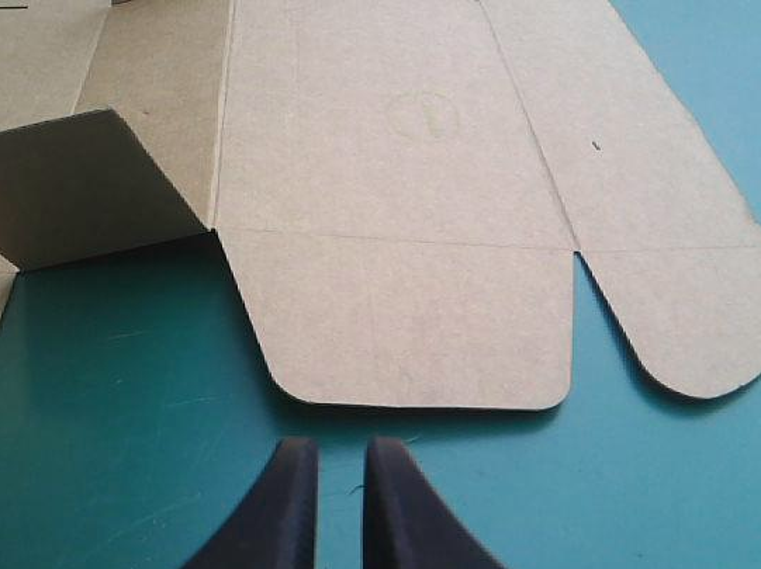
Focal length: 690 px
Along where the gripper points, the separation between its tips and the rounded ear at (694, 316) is 196 mm.
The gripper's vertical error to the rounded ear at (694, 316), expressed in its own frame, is 45 mm down.
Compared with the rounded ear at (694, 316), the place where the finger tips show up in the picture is lower.
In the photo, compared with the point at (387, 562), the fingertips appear higher.
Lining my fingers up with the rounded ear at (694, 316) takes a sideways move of 164 mm to the right.
